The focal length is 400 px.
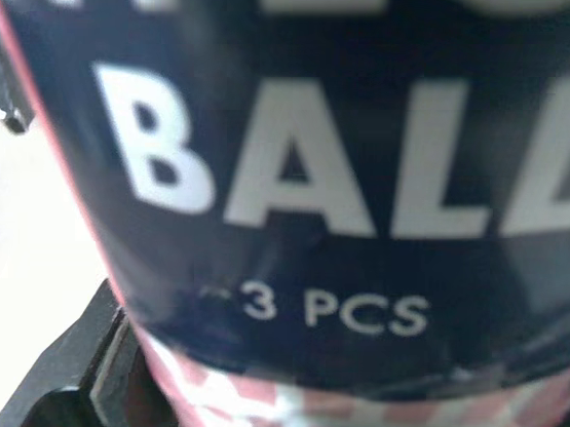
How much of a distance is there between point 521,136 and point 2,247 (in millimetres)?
138

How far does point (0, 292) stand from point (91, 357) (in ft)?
0.23

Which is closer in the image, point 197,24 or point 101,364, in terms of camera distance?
point 197,24

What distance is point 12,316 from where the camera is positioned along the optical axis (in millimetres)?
102

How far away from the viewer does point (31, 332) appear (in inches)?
3.88

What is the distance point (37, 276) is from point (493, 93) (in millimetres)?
120

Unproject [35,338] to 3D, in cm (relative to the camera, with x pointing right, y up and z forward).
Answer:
(-6.1, -3.1, 9.7)

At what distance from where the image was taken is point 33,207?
0.444 feet

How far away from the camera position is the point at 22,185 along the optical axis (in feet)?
0.48

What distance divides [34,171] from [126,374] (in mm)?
124

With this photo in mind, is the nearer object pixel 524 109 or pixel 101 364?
pixel 524 109

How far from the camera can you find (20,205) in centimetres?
13.7

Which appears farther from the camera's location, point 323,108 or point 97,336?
point 97,336

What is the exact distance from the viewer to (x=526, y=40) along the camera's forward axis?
0.03 metres

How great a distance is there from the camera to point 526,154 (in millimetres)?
37

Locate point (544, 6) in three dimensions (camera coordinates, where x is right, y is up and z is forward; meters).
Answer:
(0.021, 0.017, 0.032)

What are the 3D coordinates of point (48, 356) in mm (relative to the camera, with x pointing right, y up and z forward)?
(-35, -21, 59)

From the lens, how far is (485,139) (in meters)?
0.04

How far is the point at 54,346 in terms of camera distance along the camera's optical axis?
0.200 feet

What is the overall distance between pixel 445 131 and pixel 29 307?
4.35 inches
